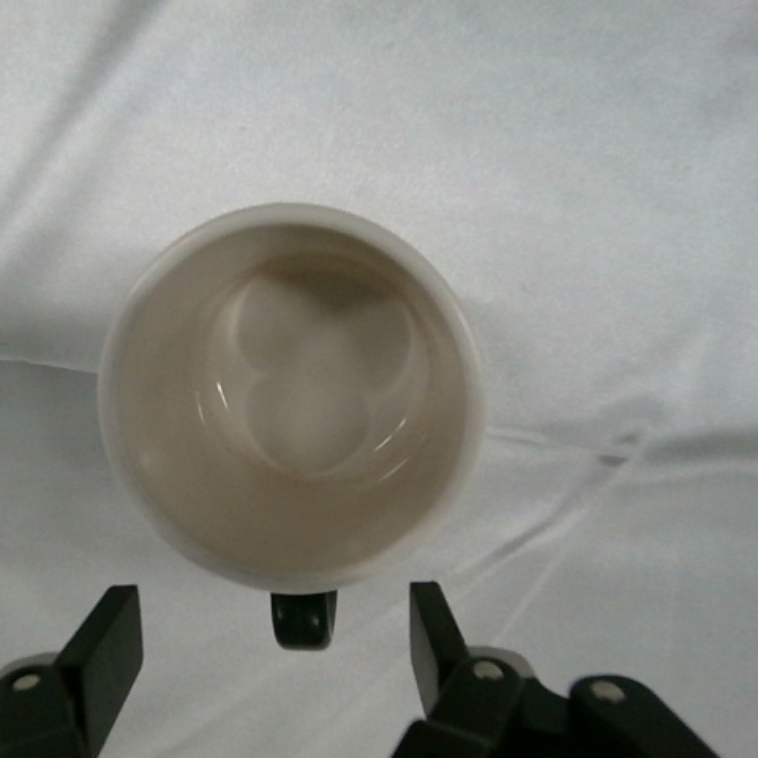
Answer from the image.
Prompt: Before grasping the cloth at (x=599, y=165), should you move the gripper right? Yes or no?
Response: Yes.

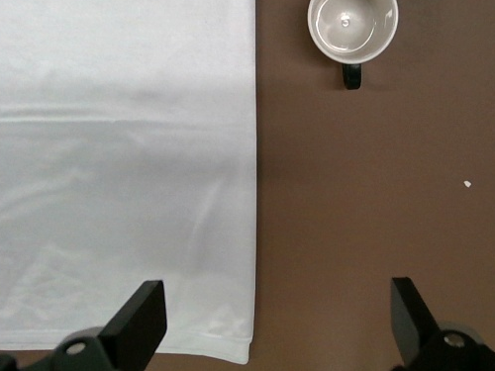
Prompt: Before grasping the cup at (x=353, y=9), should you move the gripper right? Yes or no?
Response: Yes.

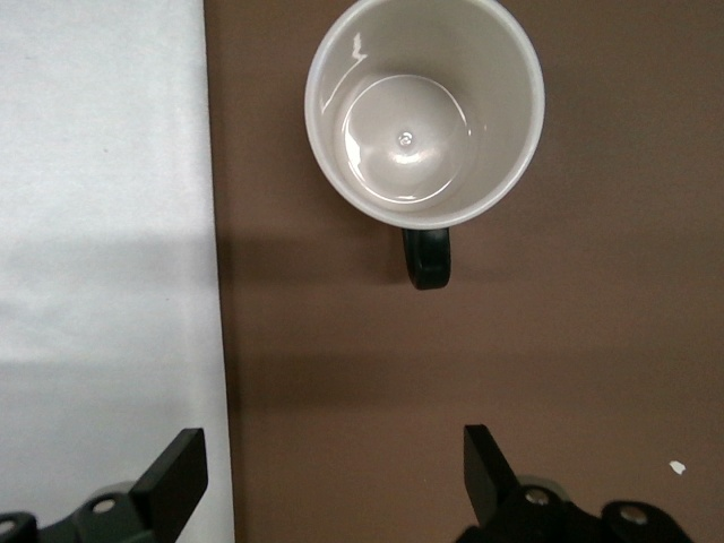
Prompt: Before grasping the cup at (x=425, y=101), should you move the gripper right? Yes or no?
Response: Yes.

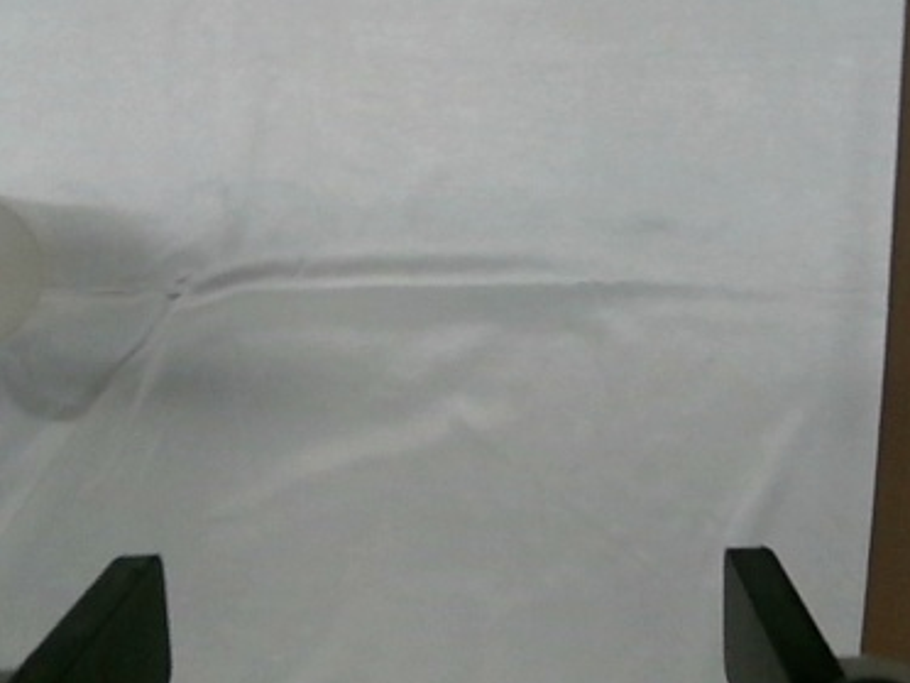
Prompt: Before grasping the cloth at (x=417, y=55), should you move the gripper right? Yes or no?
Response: No.

